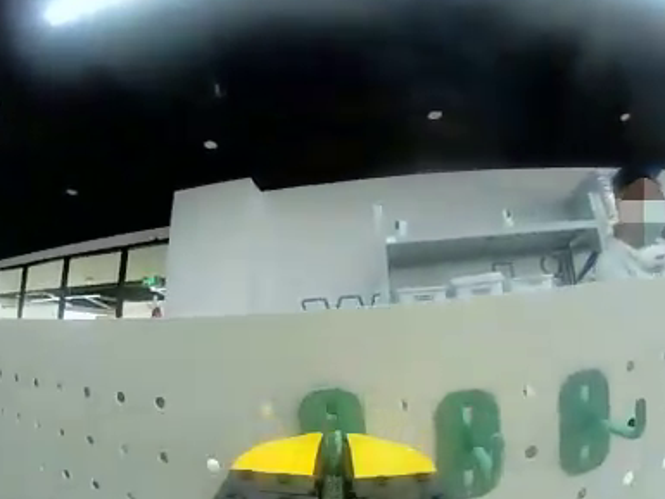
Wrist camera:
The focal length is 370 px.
Depth ordering question: the green hook at (330, 415) in front of the surface at (101, 373) relative to the camera? (Y/N)
Y
Would the surface at (574, 347) be farther from the viewpoint than the surface at (266, 201)? (Y/N)
N
At what distance from the camera does the pegboard at (101, 461) appear? Tell me briefly.
Somewhere near 0.13 m.
Where along the depth axis is the surface at (479, 173), counting from the camera? Tell me briefly.
Approximately 2.73 m.
